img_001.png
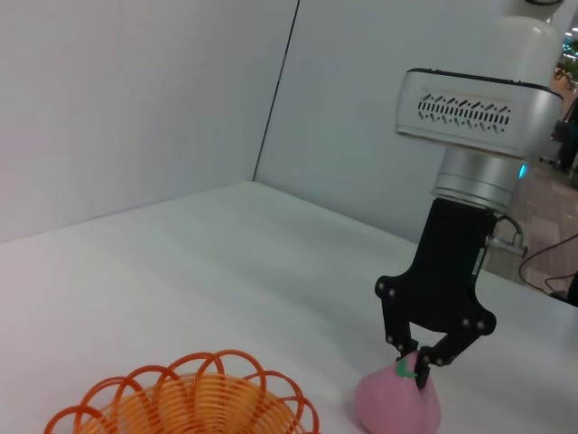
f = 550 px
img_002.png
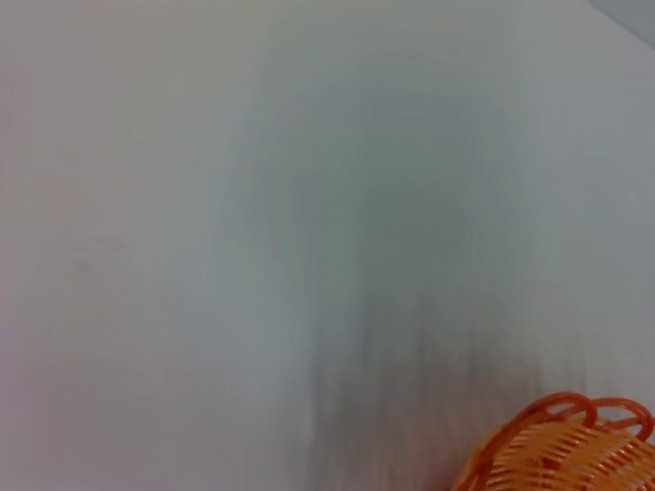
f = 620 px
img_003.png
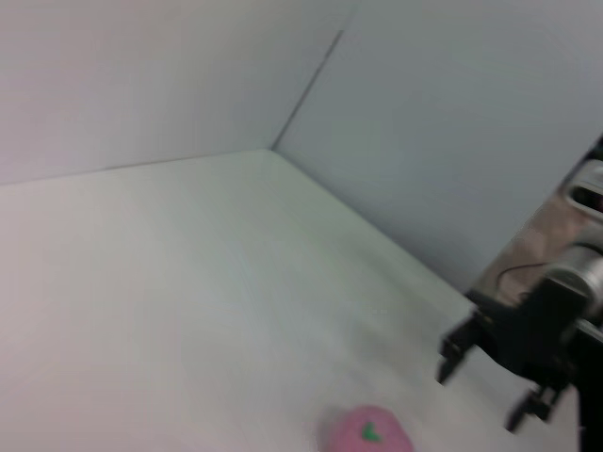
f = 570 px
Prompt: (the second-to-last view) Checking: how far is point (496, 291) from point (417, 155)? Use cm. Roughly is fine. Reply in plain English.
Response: Measured point to point, point (496, 291) and point (417, 155) are 7 cm apart.

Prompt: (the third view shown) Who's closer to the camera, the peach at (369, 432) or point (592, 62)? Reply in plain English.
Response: For the peach at (369, 432) versus point (592, 62), closer to the camera is the peach at (369, 432).

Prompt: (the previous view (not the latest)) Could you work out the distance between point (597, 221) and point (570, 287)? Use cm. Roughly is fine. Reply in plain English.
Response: Between point (597, 221) and point (570, 287), the distance is 5 cm.

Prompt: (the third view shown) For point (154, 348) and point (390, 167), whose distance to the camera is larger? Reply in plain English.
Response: Looking at point (154, 348) and point (390, 167), the one further back is point (390, 167).

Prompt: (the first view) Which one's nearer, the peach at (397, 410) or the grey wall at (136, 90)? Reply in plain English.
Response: Of the two, the peach at (397, 410) and the grey wall at (136, 90), the one nearest the camera is the peach.

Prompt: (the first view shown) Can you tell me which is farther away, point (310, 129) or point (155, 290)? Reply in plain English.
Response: Checking point (310, 129) against point (155, 290), the farther from the camera turns out to be point (310, 129).

